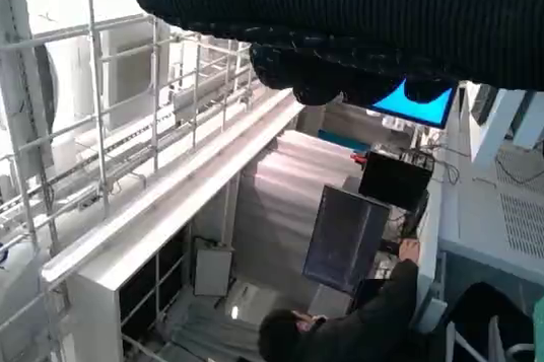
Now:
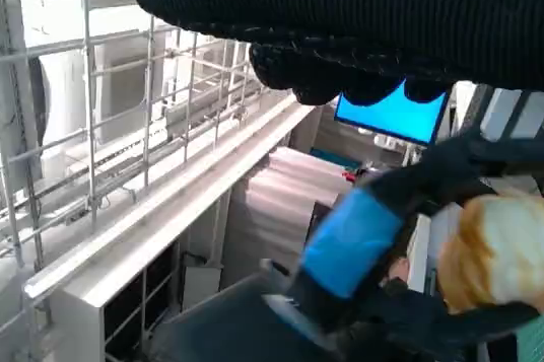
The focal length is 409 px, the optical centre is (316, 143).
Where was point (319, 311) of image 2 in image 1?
moved
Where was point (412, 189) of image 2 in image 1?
moved
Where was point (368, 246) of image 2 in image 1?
moved
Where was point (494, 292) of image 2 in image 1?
moved
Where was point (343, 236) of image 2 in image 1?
moved
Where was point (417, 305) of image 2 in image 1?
moved
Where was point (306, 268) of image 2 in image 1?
moved
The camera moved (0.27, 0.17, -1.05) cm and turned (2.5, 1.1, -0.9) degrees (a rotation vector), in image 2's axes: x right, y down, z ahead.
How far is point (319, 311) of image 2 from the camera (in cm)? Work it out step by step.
Same point in image 1: it moved, so can't triangulate
Depth by eye ≈ 16.4 cm
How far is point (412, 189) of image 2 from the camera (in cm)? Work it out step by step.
Same point in image 1: it moved, so can't triangulate
Depth by eye ≈ 16.2 cm
